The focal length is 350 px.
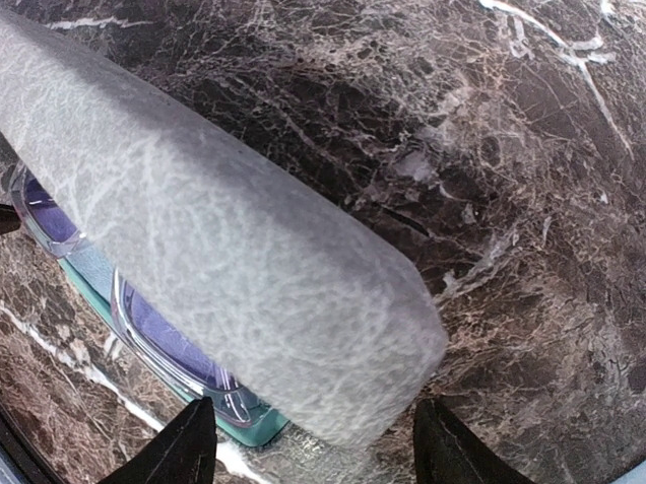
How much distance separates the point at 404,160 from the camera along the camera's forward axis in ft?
0.37

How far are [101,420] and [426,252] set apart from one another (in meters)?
0.16

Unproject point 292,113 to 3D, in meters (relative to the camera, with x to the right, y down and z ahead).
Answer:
(-0.011, -0.046, 0.119)

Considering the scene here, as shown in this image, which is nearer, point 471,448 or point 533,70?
point 471,448

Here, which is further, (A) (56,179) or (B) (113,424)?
(B) (113,424)

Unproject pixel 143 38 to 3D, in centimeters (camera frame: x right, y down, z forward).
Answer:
(-8.3, -9.6, 12.9)

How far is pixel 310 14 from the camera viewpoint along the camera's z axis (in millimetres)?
119

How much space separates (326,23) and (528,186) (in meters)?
0.10

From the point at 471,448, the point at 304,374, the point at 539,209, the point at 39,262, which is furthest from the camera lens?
the point at 39,262

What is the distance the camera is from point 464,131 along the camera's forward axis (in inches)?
4.39

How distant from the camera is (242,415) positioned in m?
0.10

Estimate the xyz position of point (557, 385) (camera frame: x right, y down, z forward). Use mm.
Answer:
(89, 54, 105)

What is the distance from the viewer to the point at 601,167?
0.10 metres

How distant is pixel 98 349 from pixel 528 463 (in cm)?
19.0

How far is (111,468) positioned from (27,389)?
0.07 metres

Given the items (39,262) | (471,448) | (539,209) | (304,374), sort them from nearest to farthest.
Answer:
1. (304,374)
2. (471,448)
3. (539,209)
4. (39,262)

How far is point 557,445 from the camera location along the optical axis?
103 millimetres

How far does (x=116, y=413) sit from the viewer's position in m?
0.13

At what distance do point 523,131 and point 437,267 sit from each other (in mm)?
60

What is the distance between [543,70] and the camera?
10.7cm

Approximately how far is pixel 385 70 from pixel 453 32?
0.111 feet

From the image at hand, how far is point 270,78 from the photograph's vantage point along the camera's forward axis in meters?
0.12

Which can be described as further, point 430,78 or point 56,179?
point 430,78
